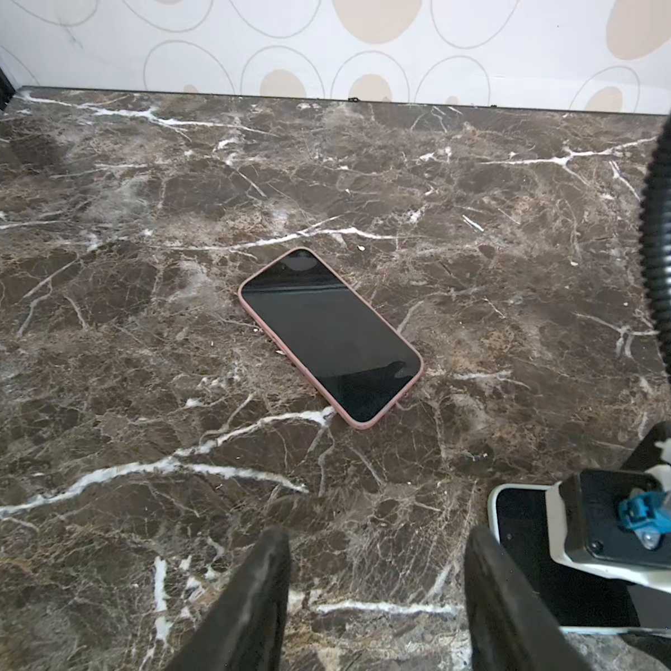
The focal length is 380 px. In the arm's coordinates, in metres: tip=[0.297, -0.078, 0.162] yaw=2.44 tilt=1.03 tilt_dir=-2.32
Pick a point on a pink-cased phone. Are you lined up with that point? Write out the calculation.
Pink-cased phone: pixel (359, 425)
Where the gripper would land if lowered vertically: (348, 574)
Gap right in the picture ≈ 0.004 m
Gap up in the picture ≈ 0.083 m
Picture right, in the arm's axes = (cos(yaw), sin(yaw)) = (cos(2.44), sin(2.44)) = (-0.764, 0.645)
Picture up, in the arm's axes = (-sin(yaw), cos(yaw)) = (-0.645, -0.764)
Move = gap right * picture right + gap up * picture up = 0.004 * (-0.764, 0.645) + 0.083 * (-0.645, -0.764) = (-0.057, -0.061) m
Target = tip + move = (0.297, -0.078) + (-0.057, -0.061) = (0.240, -0.139) m
Distance to move = sqrt((-0.057)^2 + (-0.061)^2) = 0.083 m
Lined up (within 0.02 m)? 0.083 >= 0.02, so no
